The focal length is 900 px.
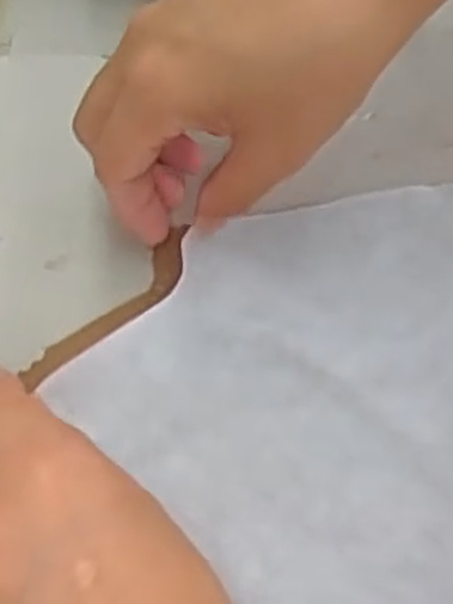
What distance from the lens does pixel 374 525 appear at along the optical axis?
0.296 metres

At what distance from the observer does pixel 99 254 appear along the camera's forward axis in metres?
0.346

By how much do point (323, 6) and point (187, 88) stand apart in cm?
4.9

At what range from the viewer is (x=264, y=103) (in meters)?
0.271

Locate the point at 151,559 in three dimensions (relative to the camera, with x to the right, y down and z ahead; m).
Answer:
(-0.020, 0.066, 0.250)

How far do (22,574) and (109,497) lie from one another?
1.09 inches

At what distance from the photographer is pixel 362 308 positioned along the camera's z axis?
0.322 metres

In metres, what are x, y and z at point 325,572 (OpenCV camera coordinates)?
(0.030, 0.081, 0.293)

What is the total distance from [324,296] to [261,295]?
23 millimetres

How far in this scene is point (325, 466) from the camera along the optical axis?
0.304 metres

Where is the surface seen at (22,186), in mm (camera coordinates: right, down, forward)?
(-82, -47, 360)

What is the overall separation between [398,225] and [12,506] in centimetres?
16.8

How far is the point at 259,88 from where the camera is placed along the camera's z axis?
0.268 metres

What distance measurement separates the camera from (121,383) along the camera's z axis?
0.321 m

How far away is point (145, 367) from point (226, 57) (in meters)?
0.115

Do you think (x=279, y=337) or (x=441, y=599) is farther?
(x=279, y=337)

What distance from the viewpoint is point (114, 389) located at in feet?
1.051

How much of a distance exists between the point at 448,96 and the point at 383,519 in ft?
0.536

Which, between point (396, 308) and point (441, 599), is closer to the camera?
point (441, 599)

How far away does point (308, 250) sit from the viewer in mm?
334
